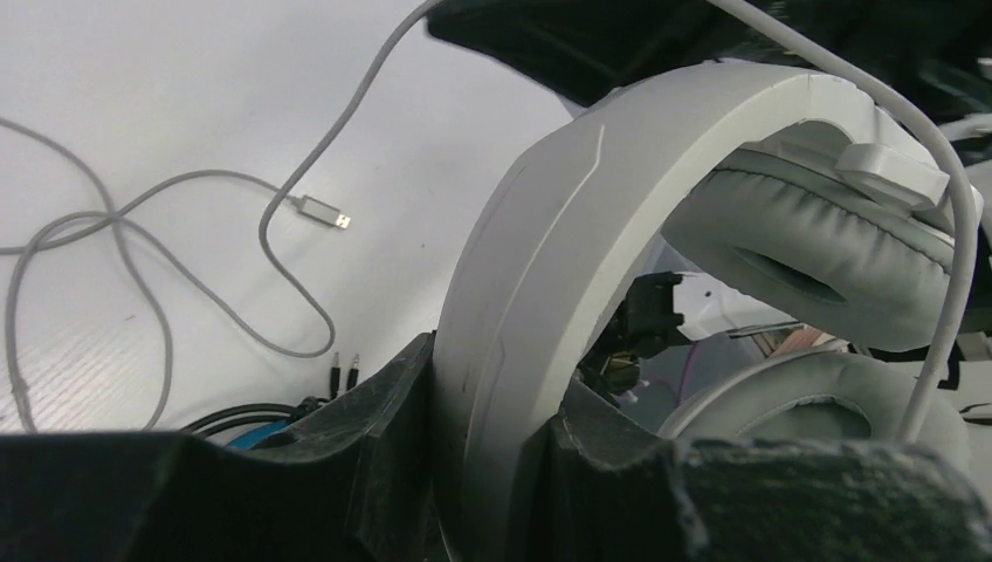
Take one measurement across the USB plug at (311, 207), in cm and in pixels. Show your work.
Physical size ≈ 5.8 cm
Edge pixels: (289, 197), (347, 224)
Apparent size = √((347 − 289)² + (224 − 197)²) = 64 px
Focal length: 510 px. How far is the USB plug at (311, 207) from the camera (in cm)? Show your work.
Depth = focal length × physical size / apparent size = 510 × 5.8 / 64 = 46.2 cm
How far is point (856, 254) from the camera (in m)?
0.138
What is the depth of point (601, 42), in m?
0.195
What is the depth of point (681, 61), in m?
0.190
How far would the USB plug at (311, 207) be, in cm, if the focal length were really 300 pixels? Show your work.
Depth = focal length × physical size / apparent size = 300 × 5.8 / 64 = 27.2 cm
